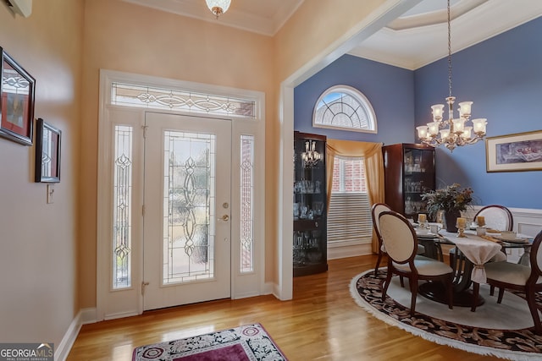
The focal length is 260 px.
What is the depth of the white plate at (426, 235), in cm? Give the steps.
Opposite edges: (416, 234), (438, 235)
Real size ~ 26.2 cm
Apparent size = sqrt((438 - 416)**2 + (235 - 234)**2) = 22 px
Distance from the camera = focal length * real size / apparent size = 260 * 26.2 / 22 = 309.6 cm
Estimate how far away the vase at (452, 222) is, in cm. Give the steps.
Opposite edges: (452, 209), (452, 232)
Real size ~ 28.6 cm
Apparent size = 232 - 209 = 23 px
Distance from the camera = focal length * real size / apparent size = 260 * 28.6 / 23 = 323.3 cm
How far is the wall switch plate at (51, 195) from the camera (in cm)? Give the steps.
Opposite edges: (50, 184), (50, 203)
Real size ~ 13.6 cm
Apparent size = 203 - 184 = 19 px
Distance from the camera = focal length * real size / apparent size = 260 * 13.6 / 19 = 186.1 cm
